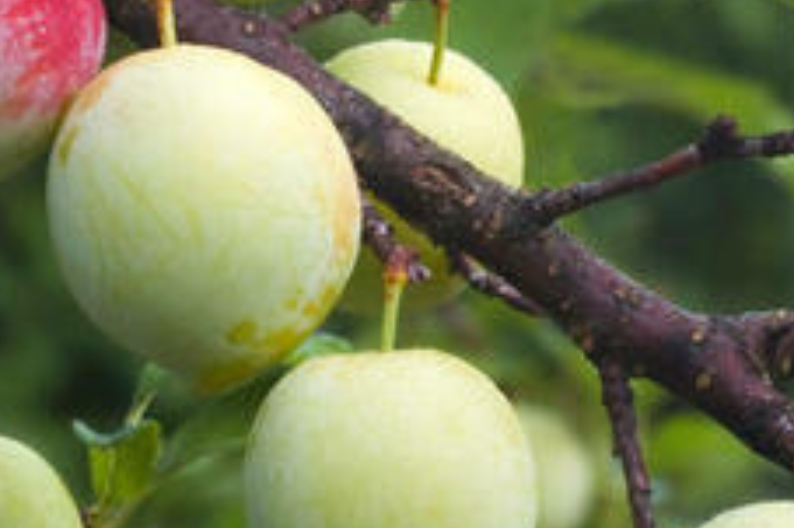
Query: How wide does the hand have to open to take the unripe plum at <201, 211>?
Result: around 4.0 centimeters
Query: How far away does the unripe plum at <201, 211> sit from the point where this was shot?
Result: around 39.8 centimeters
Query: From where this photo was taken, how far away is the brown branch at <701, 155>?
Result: around 41.0 centimeters
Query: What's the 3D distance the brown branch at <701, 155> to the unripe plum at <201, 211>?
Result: around 6.2 centimeters
